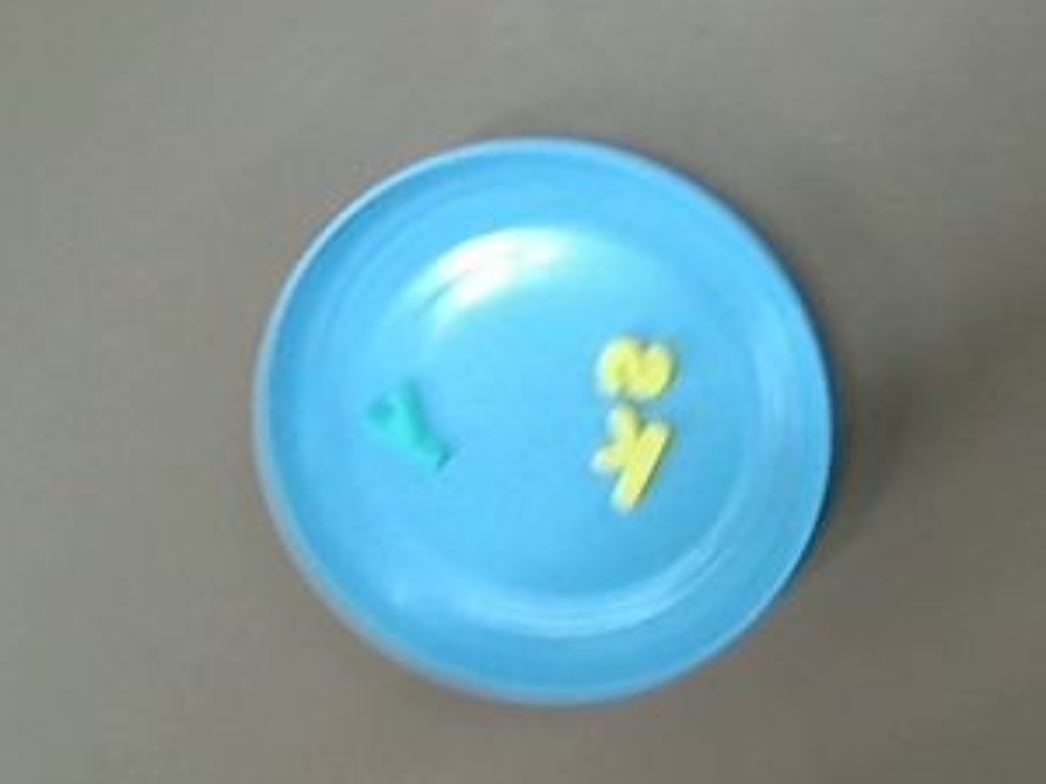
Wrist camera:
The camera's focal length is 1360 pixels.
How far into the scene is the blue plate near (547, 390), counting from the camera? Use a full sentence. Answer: Looking through the camera, the blue plate near (547, 390) is about 47.5 cm away.
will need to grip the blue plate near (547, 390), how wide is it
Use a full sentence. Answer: The breadth of the blue plate near (547, 390) is about 19.7 cm.
